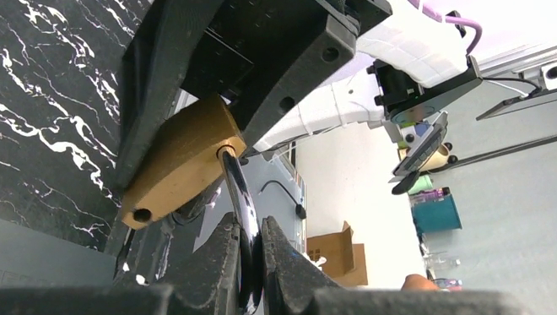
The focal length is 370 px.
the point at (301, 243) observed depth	3.4 ft
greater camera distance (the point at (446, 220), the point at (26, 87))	the point at (446, 220)
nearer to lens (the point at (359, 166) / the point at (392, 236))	the point at (392, 236)
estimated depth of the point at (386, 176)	9.2 ft
